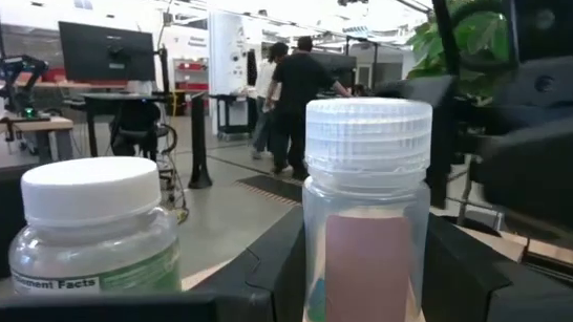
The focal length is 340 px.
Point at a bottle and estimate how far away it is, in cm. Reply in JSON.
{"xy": [367, 132], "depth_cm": 7.1}
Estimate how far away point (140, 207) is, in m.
0.142
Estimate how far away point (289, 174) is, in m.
4.057
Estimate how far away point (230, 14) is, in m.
5.354
